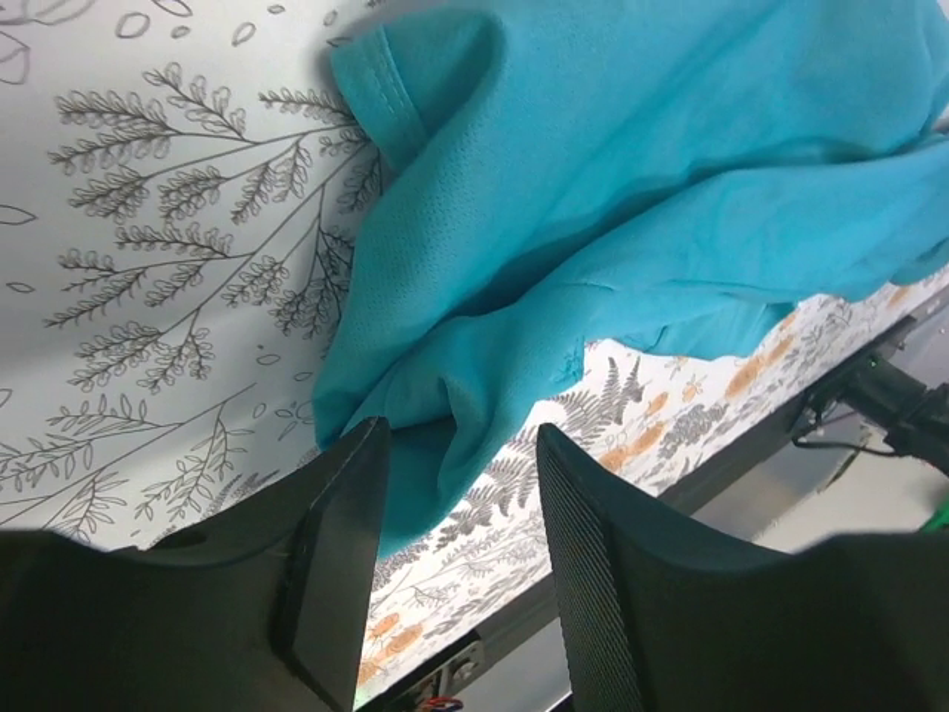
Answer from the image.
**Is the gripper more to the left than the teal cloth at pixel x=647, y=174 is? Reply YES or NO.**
YES

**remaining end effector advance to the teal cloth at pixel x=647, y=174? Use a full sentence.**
Along the gripper's pointing direction, the teal cloth at pixel x=647, y=174 lies ahead of the fingertips by 10.9 centimetres.

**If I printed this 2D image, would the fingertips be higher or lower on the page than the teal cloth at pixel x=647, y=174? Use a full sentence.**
The fingertips are lower in the 2D image.

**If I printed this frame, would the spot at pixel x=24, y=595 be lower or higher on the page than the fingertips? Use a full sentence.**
In the frame, the spot at pixel x=24, y=595 appears lower than the fingertips.

